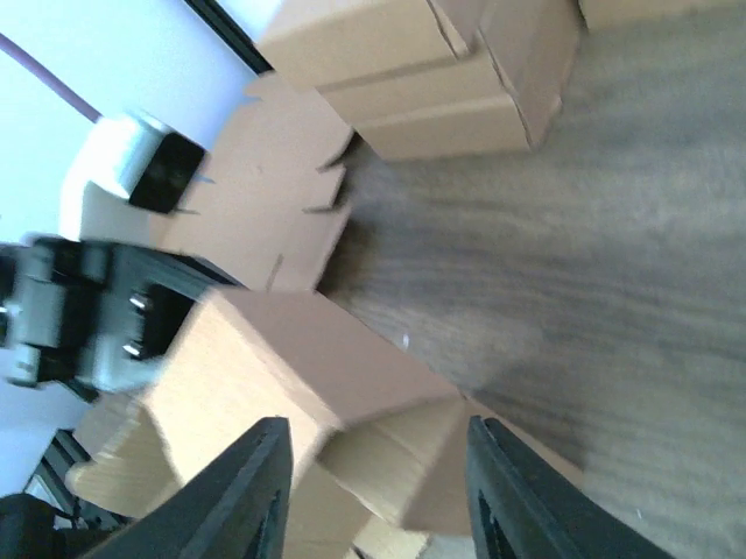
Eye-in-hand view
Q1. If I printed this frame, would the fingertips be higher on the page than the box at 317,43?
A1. no

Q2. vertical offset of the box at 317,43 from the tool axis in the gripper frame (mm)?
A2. up by 90 millimeters

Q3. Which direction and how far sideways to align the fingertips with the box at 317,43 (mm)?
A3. left by 51 millimeters

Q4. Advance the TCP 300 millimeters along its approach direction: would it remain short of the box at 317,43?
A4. yes

